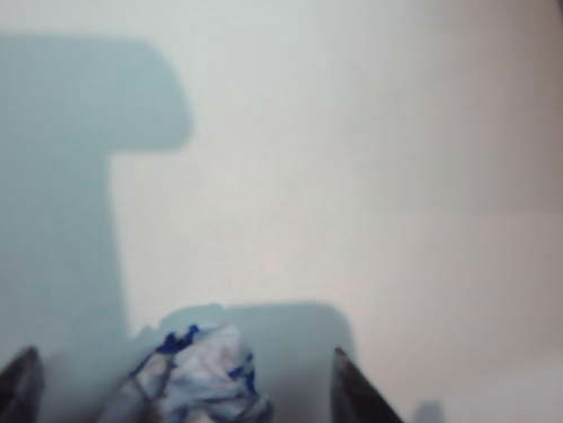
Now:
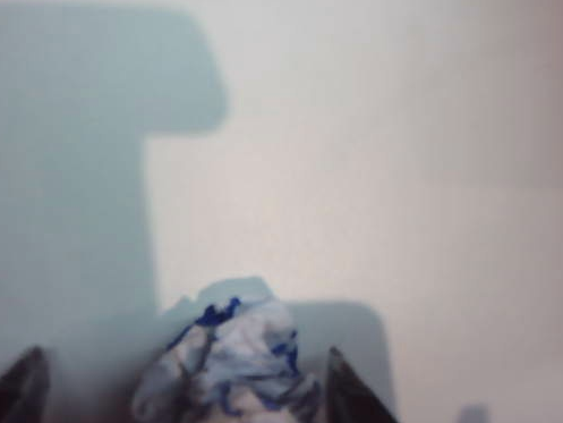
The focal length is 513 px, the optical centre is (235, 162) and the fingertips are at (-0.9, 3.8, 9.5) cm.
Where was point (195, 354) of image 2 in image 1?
[156, 381]
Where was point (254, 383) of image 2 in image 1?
[210, 406]
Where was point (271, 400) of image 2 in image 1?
[226, 422]
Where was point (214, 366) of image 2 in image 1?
[173, 392]
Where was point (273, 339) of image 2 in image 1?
[229, 363]
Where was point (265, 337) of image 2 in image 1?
[222, 362]
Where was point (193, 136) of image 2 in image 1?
[158, 157]
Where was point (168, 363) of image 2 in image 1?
[129, 391]
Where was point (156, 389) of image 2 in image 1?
[119, 416]
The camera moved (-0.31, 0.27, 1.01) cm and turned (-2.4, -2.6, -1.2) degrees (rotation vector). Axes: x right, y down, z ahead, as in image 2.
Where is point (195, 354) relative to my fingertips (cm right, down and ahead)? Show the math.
In image 1: (156, 381)
Lens distortion: small, but the shift is too small to rely on once the turn is undone
Estimated depth ~ 9.8 cm
Right of the camera = (x - centre x) * depth / focal length = (195 - 235) * 9.8 / 513 = -0.8 cm
Down from the camera = (y - centre y) * depth / focal length = (354 - 162) * 9.8 / 513 = 3.7 cm
From the fingertips = (right, down, depth) - fingertips = (-0.8, 3.7, 9.8) - (-0.9, 3.8, 9.5) = (0.1, -0.1, 0.3) cm
Would closing now pinch that exact spot? yes
